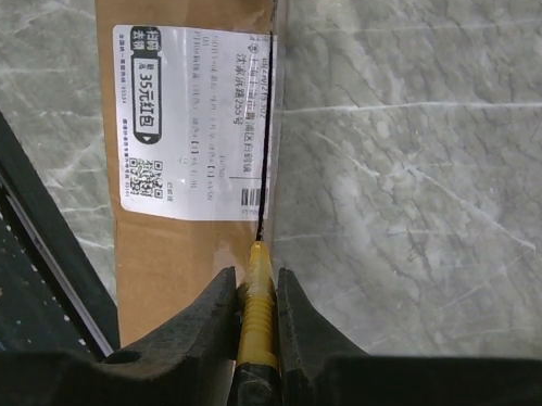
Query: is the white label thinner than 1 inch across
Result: Nope.
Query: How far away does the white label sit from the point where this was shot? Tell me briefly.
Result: It's about 6.5 inches away.
